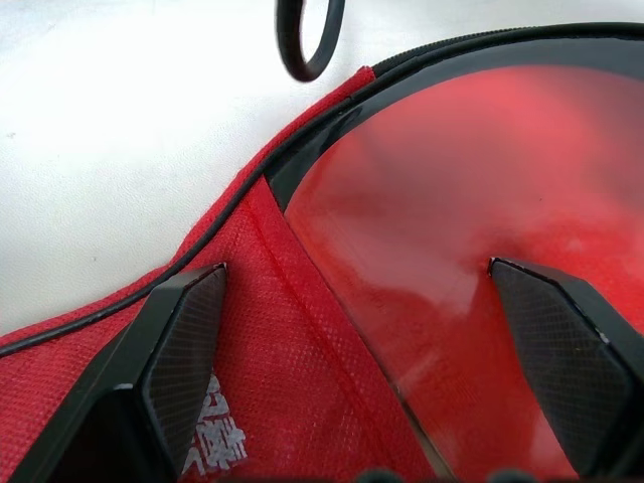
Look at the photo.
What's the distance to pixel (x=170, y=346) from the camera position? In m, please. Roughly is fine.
approximately 0.07 m
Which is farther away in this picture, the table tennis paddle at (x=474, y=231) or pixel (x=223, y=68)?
pixel (x=223, y=68)
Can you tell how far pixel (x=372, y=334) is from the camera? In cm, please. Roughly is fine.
approximately 10 cm
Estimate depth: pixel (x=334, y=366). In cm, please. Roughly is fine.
approximately 9 cm
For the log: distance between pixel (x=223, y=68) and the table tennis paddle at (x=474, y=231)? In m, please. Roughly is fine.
approximately 0.10 m
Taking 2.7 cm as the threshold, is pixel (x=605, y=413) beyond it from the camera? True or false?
true
